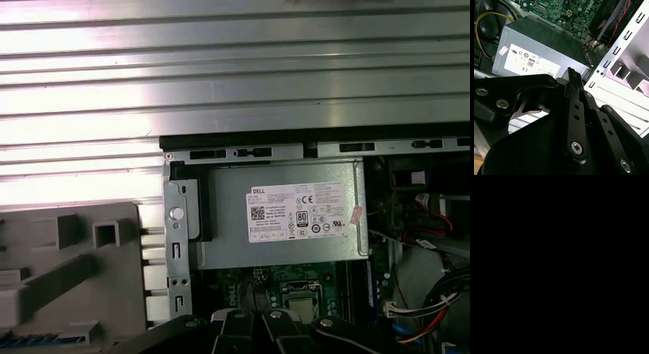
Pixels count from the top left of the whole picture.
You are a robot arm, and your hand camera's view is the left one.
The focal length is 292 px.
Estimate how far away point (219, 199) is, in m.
0.222
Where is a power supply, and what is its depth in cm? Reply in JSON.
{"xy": [286, 221], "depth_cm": 22.3}
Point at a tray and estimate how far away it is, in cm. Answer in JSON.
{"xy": [67, 280], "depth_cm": 31.2}
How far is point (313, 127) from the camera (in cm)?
38.6
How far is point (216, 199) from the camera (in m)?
0.221
